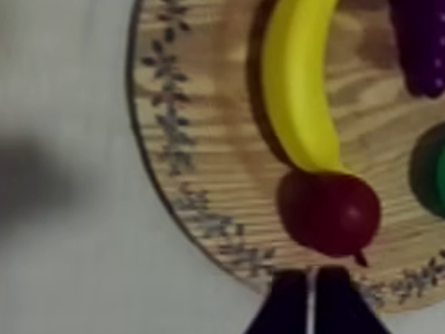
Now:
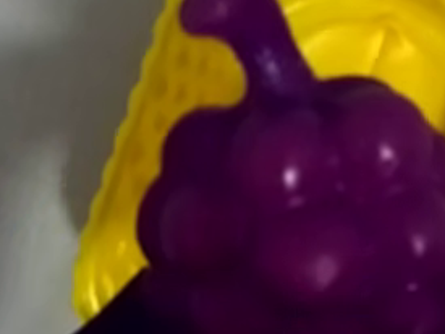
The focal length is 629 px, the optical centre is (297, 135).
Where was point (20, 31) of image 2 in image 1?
out of view
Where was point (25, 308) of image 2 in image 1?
out of view
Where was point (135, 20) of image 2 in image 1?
out of view
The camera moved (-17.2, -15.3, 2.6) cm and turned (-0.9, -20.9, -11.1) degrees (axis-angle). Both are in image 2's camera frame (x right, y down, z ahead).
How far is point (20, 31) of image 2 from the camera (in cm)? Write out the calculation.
Match in image 1: out of view, so can't triangulate
Depth ≈ 34.4 cm
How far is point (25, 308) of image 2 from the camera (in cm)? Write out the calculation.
Match in image 1: out of view, so can't triangulate
Depth ≈ 35.5 cm
